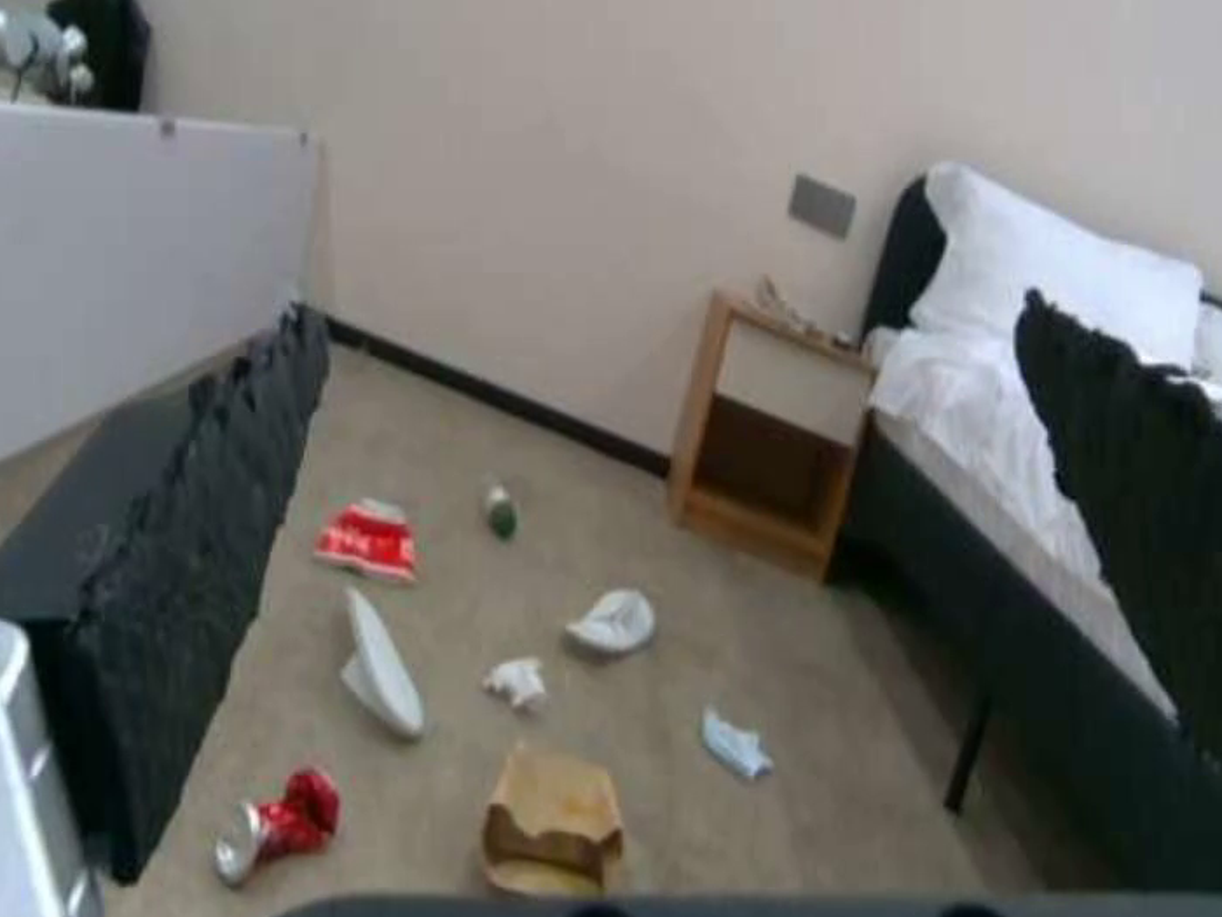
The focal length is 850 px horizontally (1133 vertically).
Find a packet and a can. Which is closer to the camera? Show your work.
Packet: pixel (370, 540), depth: about 139.3 cm
Can: pixel (274, 821), depth: about 82.9 cm
Comparison: 82.9 < 139.3
Answer: can
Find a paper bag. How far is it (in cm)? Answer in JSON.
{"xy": [552, 818], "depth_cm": 94.2}
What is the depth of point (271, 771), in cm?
94.4
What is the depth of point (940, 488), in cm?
168.3
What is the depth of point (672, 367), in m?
2.387
